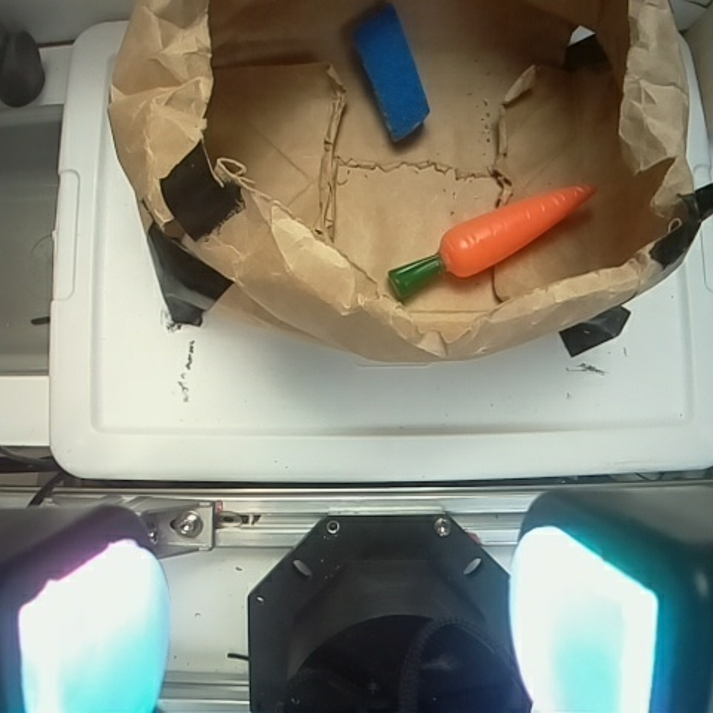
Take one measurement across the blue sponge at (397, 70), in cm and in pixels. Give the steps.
Actual size: about 2.7 cm
Endpoints: (370, 81), (415, 64)
Size in the image = sqrt((415 - 370)^2 + (81 - 64)^2) = 48 px
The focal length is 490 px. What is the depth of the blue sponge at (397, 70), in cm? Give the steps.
Depth = focal length * actual size / size in the image = 490 * 2.7 / 48 = 27.6 cm
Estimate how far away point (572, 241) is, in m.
0.278
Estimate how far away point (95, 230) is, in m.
0.291
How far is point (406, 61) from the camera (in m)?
0.270
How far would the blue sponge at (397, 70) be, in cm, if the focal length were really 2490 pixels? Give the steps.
Depth = focal length * actual size / size in the image = 2490 * 2.7 / 48 = 140.1 cm
